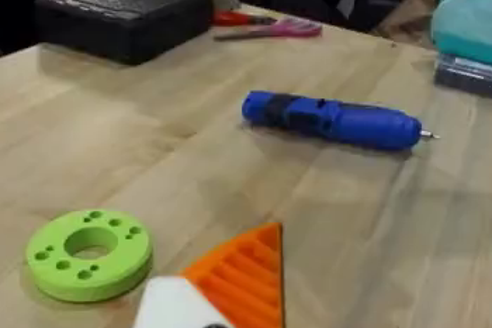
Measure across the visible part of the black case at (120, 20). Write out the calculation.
Physical span ≈ 26.1 cm
Edge pixels: (37, 20), (211, 20)
Span in pixels = 211 - 37 = 174 px
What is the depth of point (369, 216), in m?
0.490
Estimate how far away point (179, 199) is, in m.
0.476
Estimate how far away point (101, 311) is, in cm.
35.9
